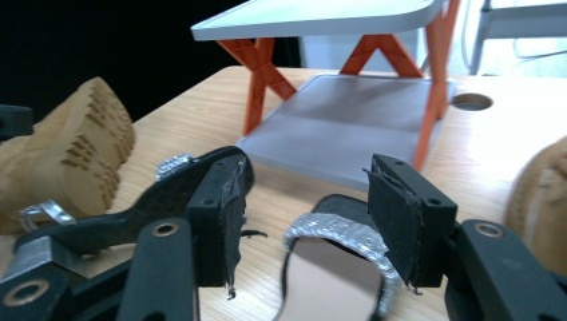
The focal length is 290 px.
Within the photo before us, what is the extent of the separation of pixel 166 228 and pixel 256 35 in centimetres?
24.0

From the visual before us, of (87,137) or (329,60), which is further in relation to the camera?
(329,60)

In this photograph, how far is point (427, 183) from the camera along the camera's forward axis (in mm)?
80

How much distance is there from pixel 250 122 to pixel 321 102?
120 millimetres

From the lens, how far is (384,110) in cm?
40.4

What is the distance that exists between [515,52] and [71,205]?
2.31 meters

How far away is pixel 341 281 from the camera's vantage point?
0.22m

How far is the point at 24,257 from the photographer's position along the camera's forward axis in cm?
25.2

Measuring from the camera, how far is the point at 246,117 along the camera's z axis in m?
0.42

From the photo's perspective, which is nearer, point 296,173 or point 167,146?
point 296,173

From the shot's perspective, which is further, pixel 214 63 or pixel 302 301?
pixel 214 63

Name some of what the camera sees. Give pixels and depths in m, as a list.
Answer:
- flat sandal (328, 266): 0.229 m

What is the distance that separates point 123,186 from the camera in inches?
15.96

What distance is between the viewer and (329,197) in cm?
28.0

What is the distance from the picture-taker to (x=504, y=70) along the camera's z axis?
1.65 metres

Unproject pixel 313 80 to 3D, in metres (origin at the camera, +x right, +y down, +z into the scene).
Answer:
(0.056, -0.144, 0.530)

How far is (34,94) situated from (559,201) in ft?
3.50

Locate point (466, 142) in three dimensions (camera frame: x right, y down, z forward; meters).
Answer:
(0.211, -0.020, 0.332)
